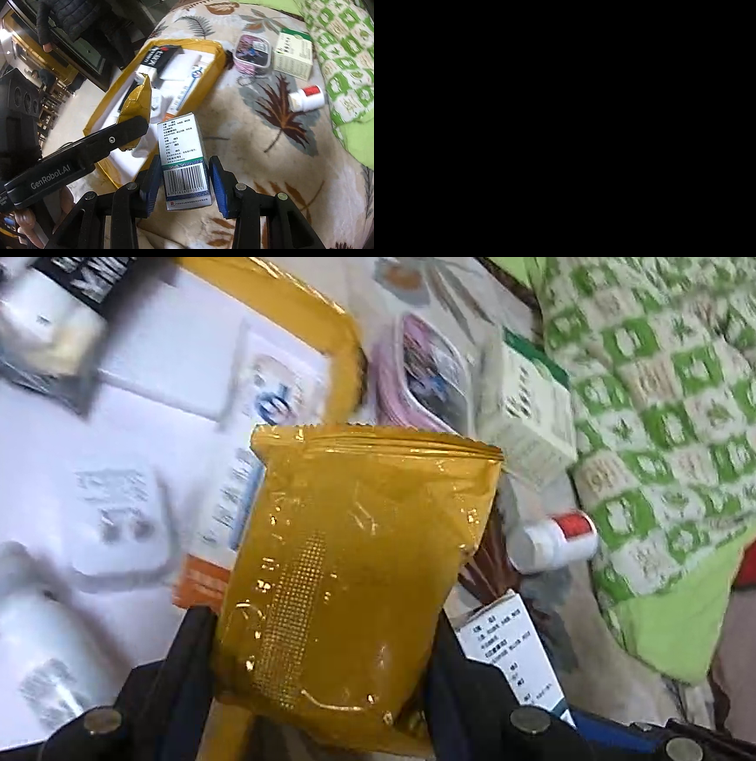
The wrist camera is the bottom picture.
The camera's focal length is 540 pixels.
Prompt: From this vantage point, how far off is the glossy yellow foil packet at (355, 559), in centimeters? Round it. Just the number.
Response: 11

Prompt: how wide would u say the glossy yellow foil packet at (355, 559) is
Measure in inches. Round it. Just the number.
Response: 2

